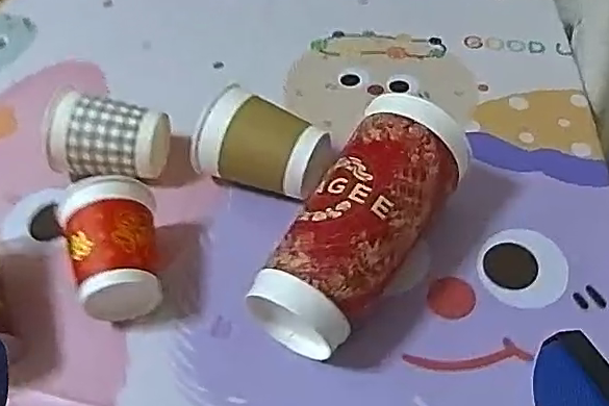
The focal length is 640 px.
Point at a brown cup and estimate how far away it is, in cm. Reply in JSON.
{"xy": [264, 149], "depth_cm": 56.1}
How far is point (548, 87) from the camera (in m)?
0.686
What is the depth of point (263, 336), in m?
0.493
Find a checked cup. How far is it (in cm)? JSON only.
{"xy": [105, 138], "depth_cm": 58.4}
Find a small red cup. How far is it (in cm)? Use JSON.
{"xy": [113, 243], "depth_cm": 48.7}
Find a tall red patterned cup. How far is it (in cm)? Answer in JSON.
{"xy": [363, 237], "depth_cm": 45.8}
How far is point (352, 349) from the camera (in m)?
0.479
